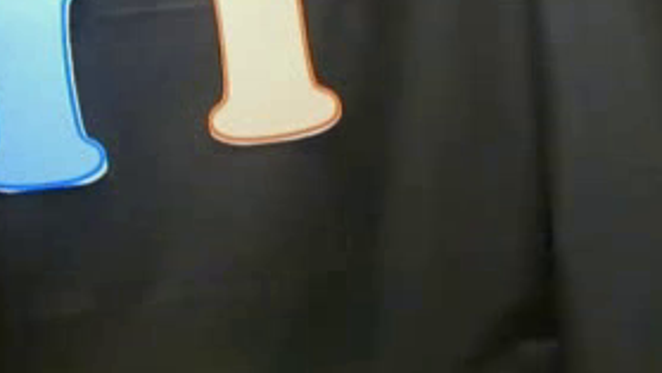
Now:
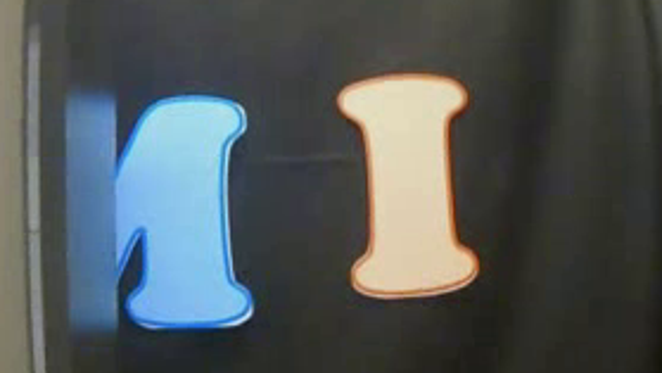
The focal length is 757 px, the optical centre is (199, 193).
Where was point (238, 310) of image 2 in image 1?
[91, 166]
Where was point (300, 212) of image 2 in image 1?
[147, 62]
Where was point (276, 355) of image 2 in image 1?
[135, 213]
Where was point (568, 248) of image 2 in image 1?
[437, 88]
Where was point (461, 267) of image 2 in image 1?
[323, 109]
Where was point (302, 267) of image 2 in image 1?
[155, 118]
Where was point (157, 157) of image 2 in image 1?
out of view
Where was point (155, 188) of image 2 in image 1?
out of view
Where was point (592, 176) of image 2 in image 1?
[452, 14]
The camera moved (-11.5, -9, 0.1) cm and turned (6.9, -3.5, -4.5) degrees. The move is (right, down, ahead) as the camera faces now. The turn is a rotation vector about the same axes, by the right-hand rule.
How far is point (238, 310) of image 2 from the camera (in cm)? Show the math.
Match in image 1: (91, 166)
Lens distortion: too large to triangulate
Depth ≈ 86.7 cm
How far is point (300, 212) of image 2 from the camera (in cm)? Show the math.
Match in image 1: (147, 62)
Lens distortion: too large to triangulate
Depth ≈ 88.5 cm
